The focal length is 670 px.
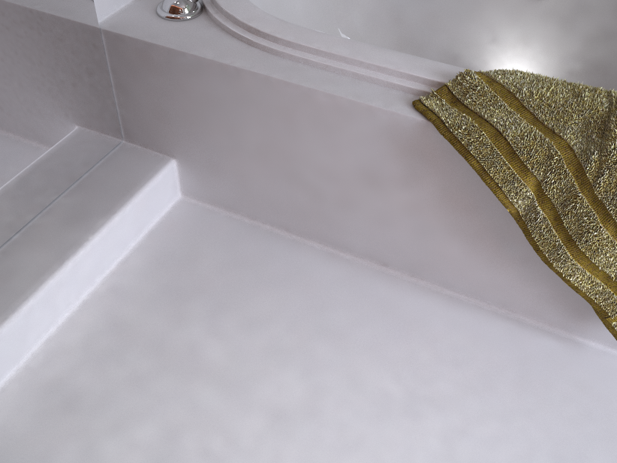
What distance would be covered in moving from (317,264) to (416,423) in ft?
1.57

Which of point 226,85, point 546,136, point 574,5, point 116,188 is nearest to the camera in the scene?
point 546,136

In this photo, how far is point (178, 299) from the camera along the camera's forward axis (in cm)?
156

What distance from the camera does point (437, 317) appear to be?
5.07 feet

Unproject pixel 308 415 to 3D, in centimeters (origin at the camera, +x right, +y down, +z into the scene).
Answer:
(0, 37, 135)

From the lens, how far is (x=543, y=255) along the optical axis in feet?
4.35

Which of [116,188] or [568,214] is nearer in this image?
[568,214]

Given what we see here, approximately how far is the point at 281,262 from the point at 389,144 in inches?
17.1

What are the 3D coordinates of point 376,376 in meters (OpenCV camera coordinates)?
(0.15, 0.31, 1.42)

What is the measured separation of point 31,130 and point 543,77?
1086 millimetres

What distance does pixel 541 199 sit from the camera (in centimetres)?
128

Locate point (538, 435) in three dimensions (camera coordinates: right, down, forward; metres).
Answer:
(0.46, 0.41, 1.33)

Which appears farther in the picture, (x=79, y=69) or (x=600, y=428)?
(x=79, y=69)

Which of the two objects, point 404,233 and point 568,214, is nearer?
point 568,214

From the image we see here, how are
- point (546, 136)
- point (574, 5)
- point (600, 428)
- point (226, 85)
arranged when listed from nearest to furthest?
point (546, 136), point (600, 428), point (226, 85), point (574, 5)

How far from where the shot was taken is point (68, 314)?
152 centimetres

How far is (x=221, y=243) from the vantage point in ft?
5.57

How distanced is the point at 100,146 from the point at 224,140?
334 millimetres

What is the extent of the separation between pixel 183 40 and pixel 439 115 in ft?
2.02

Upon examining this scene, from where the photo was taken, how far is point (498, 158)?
4.14 feet

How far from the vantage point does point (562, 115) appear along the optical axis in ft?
4.17

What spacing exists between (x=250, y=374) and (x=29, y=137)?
0.71 metres

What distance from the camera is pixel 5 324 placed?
52.8 inches
